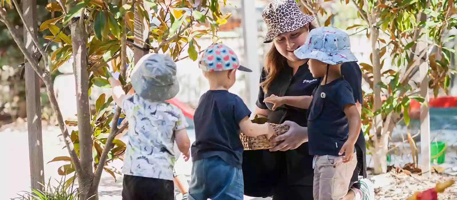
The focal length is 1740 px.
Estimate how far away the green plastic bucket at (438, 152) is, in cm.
1272.1
